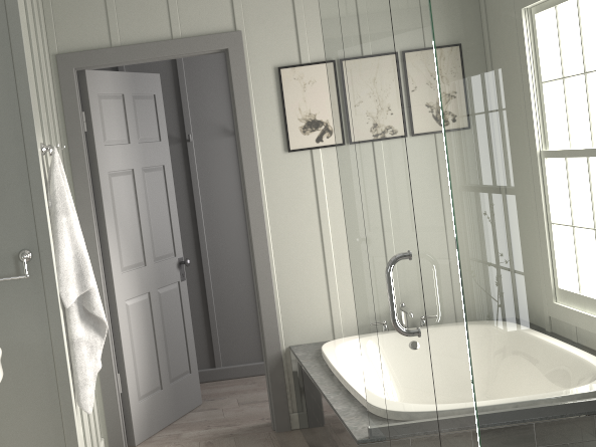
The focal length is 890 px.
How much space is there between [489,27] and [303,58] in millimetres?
2884

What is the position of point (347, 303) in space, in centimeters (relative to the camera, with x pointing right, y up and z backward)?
(26, -44, -496)

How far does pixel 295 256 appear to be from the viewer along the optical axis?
4.90 m

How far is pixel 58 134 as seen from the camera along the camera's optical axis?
181 inches

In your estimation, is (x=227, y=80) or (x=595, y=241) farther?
(x=227, y=80)

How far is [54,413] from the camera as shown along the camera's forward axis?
12.3 ft

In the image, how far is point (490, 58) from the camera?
2013mm

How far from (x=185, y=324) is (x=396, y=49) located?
3.52 metres

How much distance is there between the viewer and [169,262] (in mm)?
5376

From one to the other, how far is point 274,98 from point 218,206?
1.47 metres

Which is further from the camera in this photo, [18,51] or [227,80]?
[227,80]

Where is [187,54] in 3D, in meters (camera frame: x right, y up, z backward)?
(-0.59, 0.91, -4.76)

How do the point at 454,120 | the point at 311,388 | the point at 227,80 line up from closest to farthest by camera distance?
the point at 454,120 < the point at 311,388 < the point at 227,80

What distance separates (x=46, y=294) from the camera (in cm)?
370

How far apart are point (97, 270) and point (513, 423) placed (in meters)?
3.07

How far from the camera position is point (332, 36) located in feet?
9.87

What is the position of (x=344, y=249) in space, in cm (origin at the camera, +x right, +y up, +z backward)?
(24, -14, -494)

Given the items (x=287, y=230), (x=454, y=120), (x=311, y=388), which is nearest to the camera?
(x=454, y=120)

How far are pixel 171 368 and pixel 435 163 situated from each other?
11.6ft

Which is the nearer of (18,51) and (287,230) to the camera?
(18,51)

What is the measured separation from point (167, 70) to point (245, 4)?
4.55ft

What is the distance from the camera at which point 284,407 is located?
16.1 ft

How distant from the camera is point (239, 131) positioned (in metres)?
4.79
